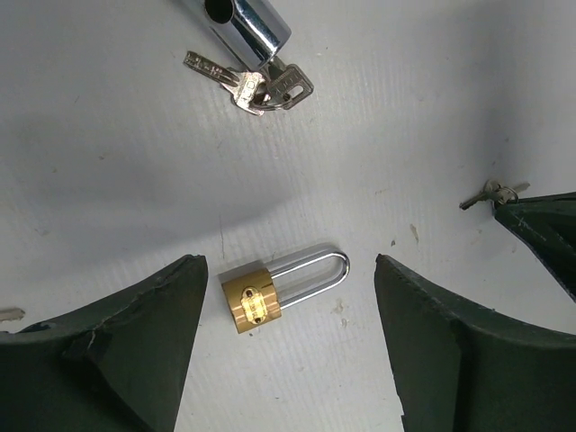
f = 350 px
Give the horizontal offset in the image from the fingertips to the padlock near (255,301). Give it in centimeters. Tell me briefly.
For the padlock near (255,301): 1.8 cm left.

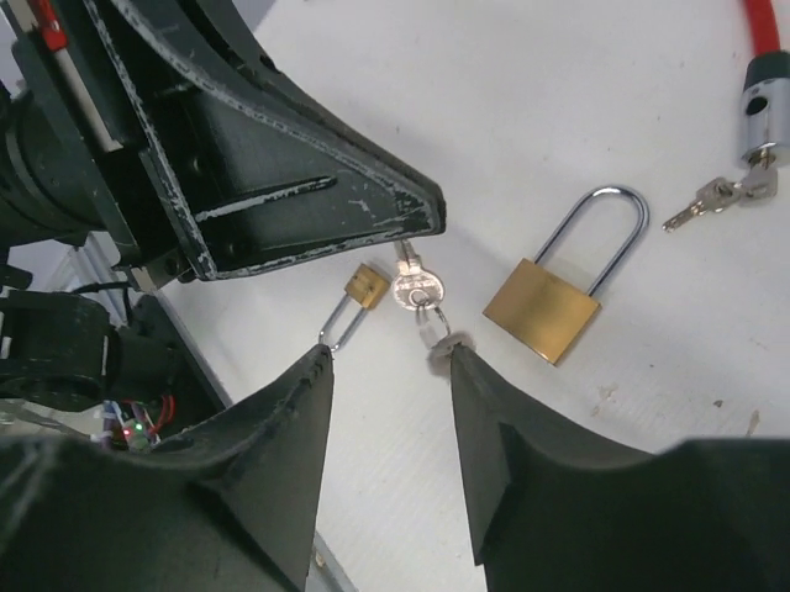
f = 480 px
Give the horizontal offset in the image from the fingertips to the brass padlock near (544,311). Give it in centimeters. Tell me briefly.
For the brass padlock near (544,311): 9.0 cm right.

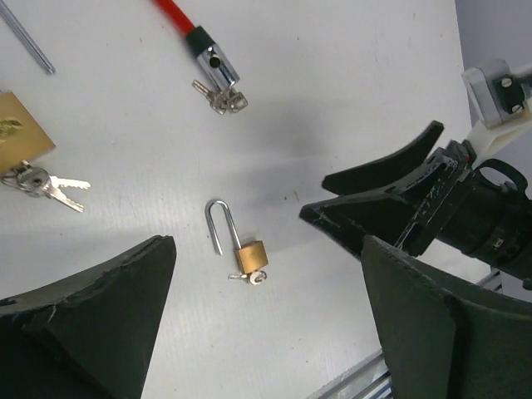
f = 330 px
Give the horizontal offset in the image from the fingertips to the brass padlock near (25,140). Give it in centimeters. Tell me briefly.
For the brass padlock near (25,140): 16.9 cm left.

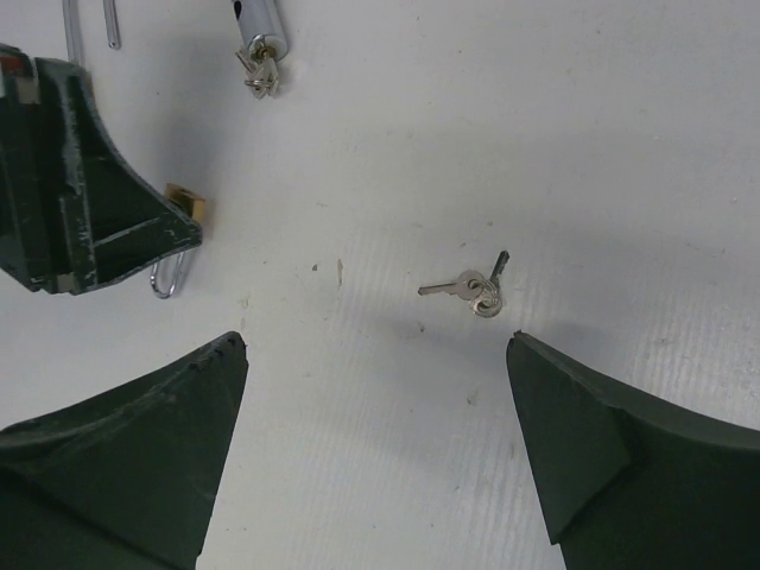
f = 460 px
Give the horizontal offset in the image from the fingertips to the key near (468,285). Give it in centimeters. Tell me briefly.
For the key near (468,285): 4.4 cm right.

